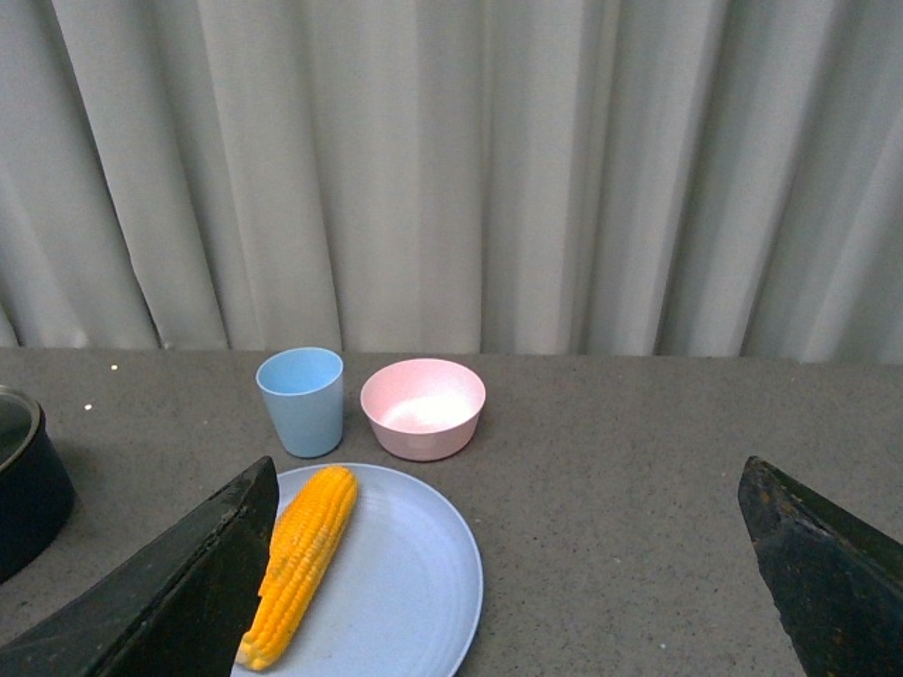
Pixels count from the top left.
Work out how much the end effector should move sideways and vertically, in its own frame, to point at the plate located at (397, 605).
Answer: Left 1.8 in and down 11.1 in
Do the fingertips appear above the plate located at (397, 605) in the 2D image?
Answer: Yes
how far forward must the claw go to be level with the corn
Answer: 7.9 in
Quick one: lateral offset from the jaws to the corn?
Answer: Left 4.3 in
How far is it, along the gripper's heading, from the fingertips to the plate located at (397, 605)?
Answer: 6.7 in
